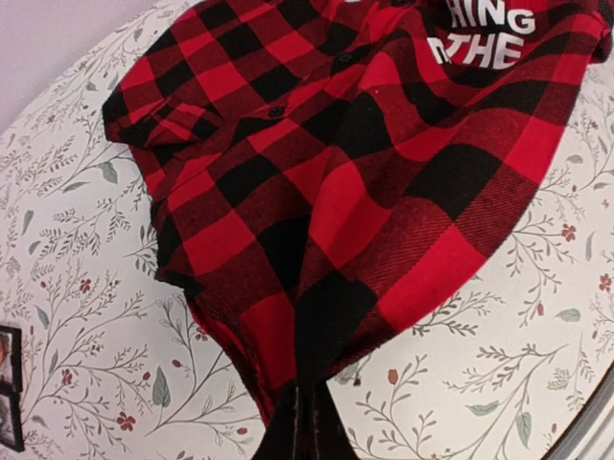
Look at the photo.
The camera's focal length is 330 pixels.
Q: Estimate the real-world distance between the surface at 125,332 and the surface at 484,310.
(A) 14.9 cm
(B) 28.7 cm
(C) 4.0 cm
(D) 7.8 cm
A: B
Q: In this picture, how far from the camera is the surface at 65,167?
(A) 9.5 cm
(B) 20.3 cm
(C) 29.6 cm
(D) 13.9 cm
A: C
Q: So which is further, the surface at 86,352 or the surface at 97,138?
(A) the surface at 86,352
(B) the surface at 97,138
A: B
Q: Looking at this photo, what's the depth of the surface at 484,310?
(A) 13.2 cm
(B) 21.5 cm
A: B
